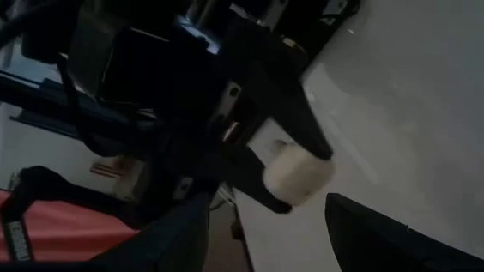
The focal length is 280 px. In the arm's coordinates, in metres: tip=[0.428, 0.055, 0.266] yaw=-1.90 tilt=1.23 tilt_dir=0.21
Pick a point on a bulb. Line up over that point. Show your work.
Bulb: at (299, 175)
Where the gripper would land: right of the picture
Gap right in the picture ≈ 0.003 m
Gap up in the picture ≈ 0.016 m
Picture right, in the arm's axes = (cos(yaw), sin(yaw)) = (cos(-1.90), sin(-1.90)) = (-0.323, -0.946)
Picture up, in the arm's axes = (-sin(yaw), cos(yaw)) = (0.946, -0.323)
Move = gap right * picture right + gap up * picture up = 0.003 * (-0.323, -0.946) + 0.016 * (0.946, -0.323) = (0.014, -0.008) m
Target = tip + move = (0.428, 0.055) + (0.014, -0.008) = (0.442, 0.047) m
Length of the move = sqrt(0.014^2 + (-0.008)^2) = 0.016 m
Lined up to begin with (within 0.02 m)? 0.016 < 0.02, so yes
